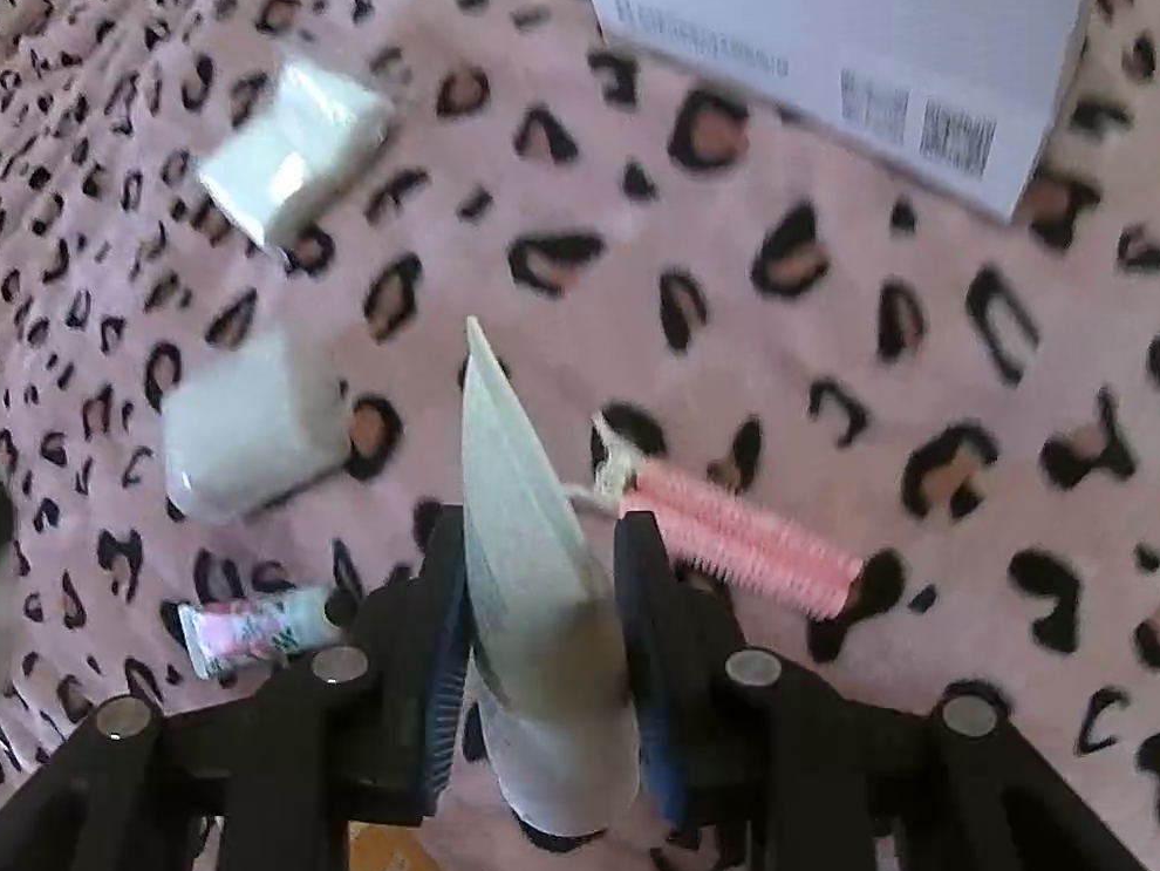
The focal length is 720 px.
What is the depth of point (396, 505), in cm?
27.9
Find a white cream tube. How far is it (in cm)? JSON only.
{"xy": [527, 557], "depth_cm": 10.4}
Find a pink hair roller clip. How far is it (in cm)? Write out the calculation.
Position in the image: (735, 533)
Endpoints: (694, 564), (731, 494)
Apparent size = √((731 − 694)² + (564 − 494)²) = 79 px
Real size ≈ 2.6 cm
Depth = focal length × real size ÷ apparent size = 720 × 2.6 ÷ 79 = 23.7 cm
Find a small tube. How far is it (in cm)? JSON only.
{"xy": [257, 631], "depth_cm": 27.9}
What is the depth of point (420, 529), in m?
0.27
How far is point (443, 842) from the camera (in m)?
0.25
